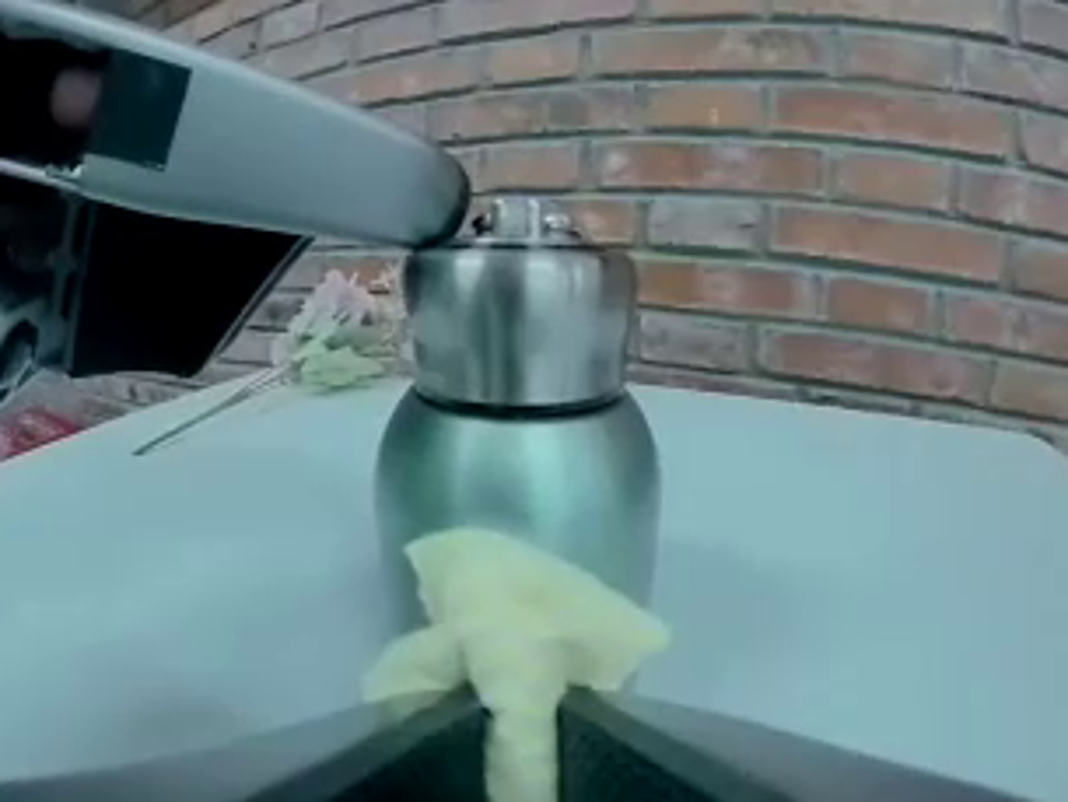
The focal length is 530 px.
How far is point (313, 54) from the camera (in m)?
0.62
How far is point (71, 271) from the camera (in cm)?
12.2
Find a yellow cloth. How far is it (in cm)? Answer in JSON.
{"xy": [534, 628], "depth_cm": 10.7}
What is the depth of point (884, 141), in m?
0.41
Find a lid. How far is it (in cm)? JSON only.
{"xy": [516, 313], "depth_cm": 10.4}
